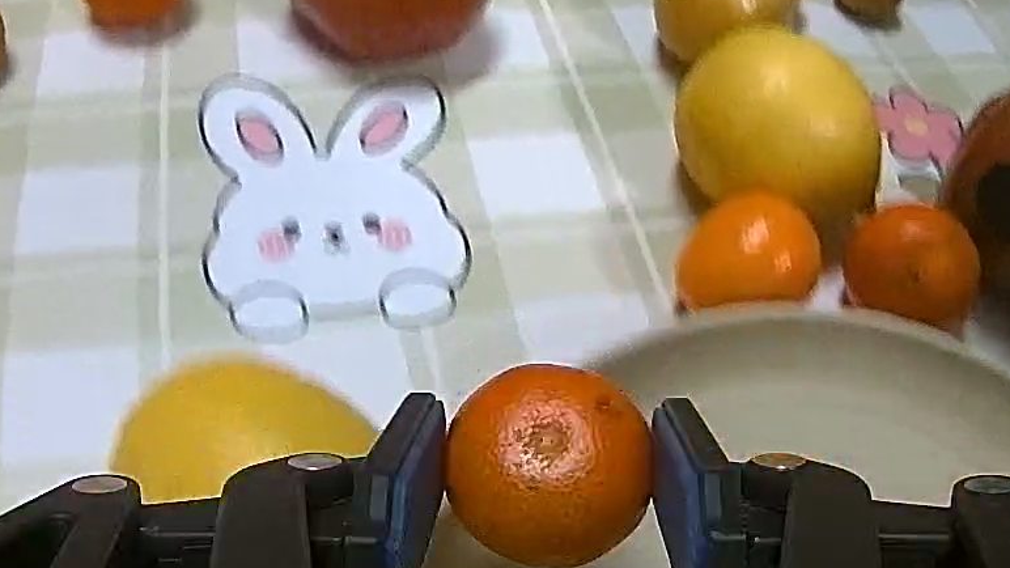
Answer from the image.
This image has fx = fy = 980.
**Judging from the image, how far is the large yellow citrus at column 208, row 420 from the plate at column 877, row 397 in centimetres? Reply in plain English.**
About 15.6 cm, straight-line.

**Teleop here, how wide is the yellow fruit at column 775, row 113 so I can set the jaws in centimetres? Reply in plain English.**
Probably around 5.8 cm.

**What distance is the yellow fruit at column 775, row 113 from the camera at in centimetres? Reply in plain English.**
Looks like 25.0 cm.

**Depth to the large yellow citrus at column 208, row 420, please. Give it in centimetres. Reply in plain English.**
16.0 cm or so.

